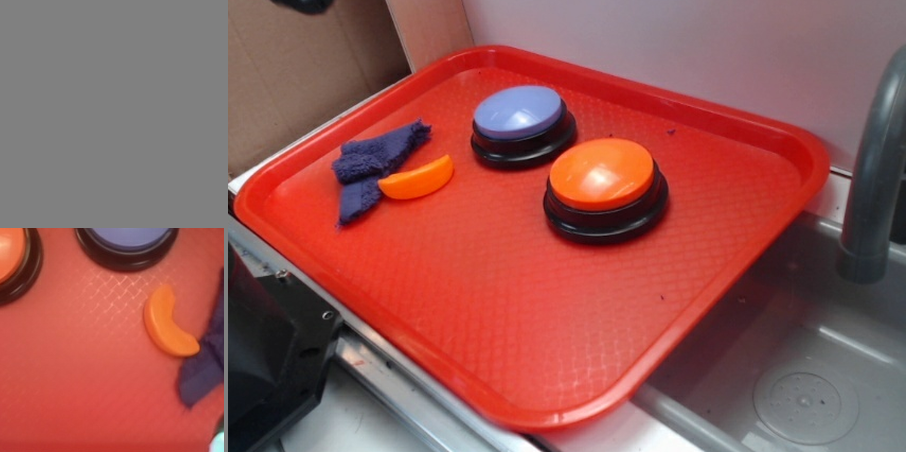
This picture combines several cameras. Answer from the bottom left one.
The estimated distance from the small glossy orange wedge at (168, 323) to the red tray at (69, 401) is 0.101 m.
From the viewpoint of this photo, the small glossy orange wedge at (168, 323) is 0.241 m away.
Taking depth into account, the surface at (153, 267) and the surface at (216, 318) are 0.067 m apart.
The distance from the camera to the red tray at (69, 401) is 0.248 m.
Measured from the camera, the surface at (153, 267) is 0.260 m away.
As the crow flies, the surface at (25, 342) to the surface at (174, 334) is 0.120 m.
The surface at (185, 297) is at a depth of 0.259 m.
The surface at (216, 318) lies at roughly 0.243 m from the camera.
